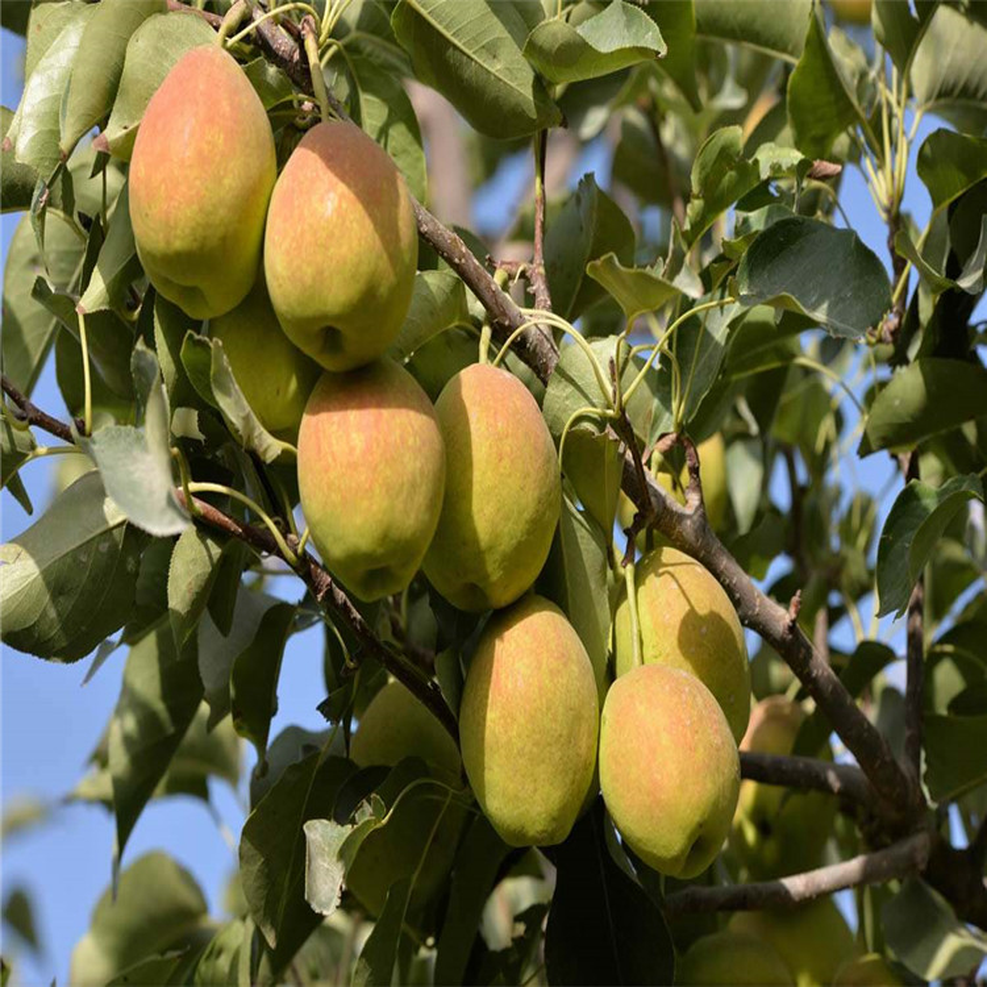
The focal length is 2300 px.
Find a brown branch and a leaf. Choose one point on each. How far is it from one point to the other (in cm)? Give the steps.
Brown branch: pixel (807, 882), depth ≈ 83.2 cm
Leaf: pixel (150, 721), depth ≈ 87.6 cm
Gap across the image ≈ 25.0 cm
Depth gap = 87.6 − 83.2 = 4.4 cm
Distance = √(gap across the image² + depth gap²) = √(25.0² + 4.4²) = 25.4 cm
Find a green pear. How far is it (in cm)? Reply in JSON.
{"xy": [203, 184], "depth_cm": 65.1}
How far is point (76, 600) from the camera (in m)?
0.729
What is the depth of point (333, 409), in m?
0.664
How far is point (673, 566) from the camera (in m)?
0.748
